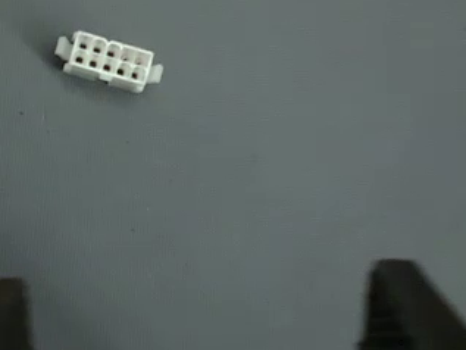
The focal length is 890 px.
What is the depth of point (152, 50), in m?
0.277
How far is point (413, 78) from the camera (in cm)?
28.4
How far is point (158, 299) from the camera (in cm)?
27.3
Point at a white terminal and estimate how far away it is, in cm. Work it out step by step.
Pixel: (94, 56)
Edges: (56, 46), (160, 76)
Apparent size = sqrt((160 - 56)**2 + (76 - 46)**2) = 108 px
True size ~ 3.3 cm
Depth = focal length * true size / apparent size = 890 * 3.3 / 108 = 27.2 cm
